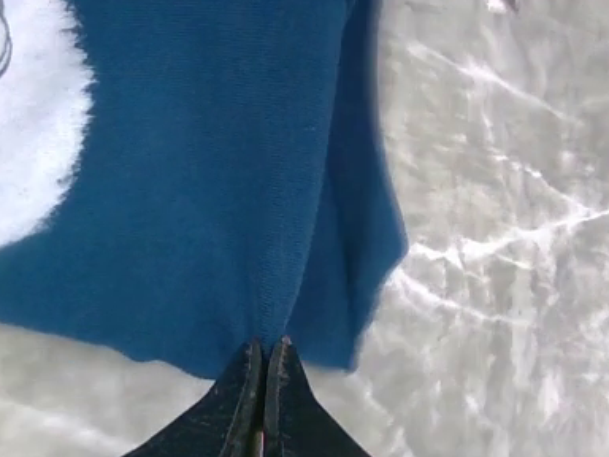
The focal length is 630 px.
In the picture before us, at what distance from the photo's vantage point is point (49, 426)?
231 millimetres

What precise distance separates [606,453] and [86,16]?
273 mm

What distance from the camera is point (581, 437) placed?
10.53 inches

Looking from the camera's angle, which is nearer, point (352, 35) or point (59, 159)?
point (59, 159)

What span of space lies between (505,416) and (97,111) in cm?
20.1

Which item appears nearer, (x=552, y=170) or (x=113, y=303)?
(x=113, y=303)

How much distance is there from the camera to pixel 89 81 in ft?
0.693

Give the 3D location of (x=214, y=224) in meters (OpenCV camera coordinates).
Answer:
(-0.030, -0.001, 0.211)

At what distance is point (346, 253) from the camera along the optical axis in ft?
0.788

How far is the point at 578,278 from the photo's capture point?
25.9 cm

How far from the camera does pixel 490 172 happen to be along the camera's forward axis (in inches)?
9.74

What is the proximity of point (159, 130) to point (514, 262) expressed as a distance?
147 millimetres

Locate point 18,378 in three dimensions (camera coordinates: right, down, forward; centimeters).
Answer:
(-10.8, 5.6, 22.7)

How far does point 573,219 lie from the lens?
255 millimetres

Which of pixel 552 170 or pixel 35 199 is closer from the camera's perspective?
pixel 35 199

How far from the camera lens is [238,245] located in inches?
8.26

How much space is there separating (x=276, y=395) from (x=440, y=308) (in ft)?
0.514

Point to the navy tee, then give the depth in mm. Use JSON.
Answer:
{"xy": [214, 142], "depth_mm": 209}
